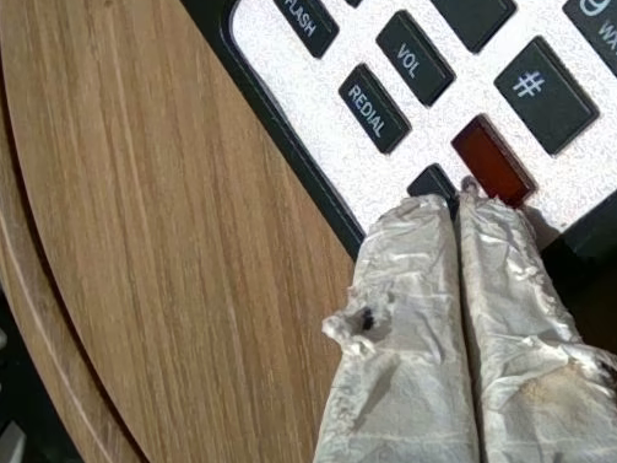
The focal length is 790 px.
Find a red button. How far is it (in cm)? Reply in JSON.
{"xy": [475, 141], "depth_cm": 12.6}
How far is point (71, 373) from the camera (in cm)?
25.6
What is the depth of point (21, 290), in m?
0.263
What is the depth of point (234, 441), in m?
0.226
